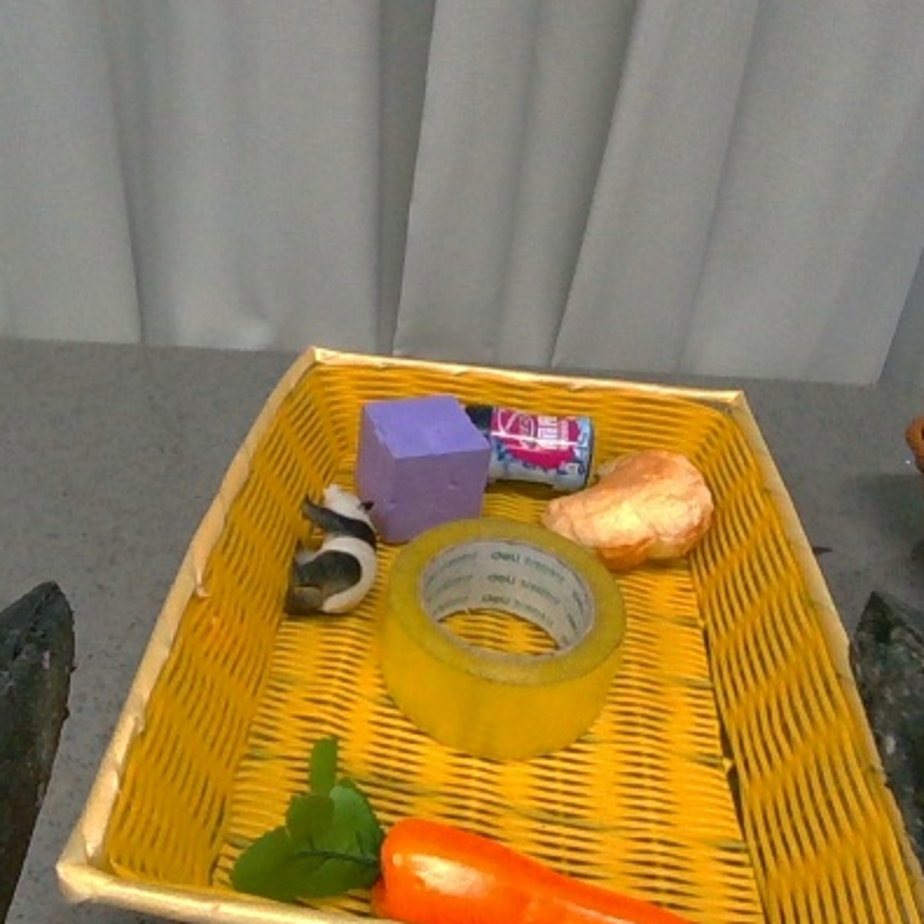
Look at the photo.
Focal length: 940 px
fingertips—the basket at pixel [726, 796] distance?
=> around 362 mm
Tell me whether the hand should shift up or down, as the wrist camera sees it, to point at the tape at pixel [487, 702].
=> down
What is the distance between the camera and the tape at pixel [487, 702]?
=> around 397 mm
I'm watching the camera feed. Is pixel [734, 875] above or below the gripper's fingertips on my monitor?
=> below
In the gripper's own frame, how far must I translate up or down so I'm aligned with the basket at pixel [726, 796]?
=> down: 267 mm
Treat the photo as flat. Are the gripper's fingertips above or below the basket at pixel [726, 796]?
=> above
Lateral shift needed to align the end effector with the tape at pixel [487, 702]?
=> right: 41 mm
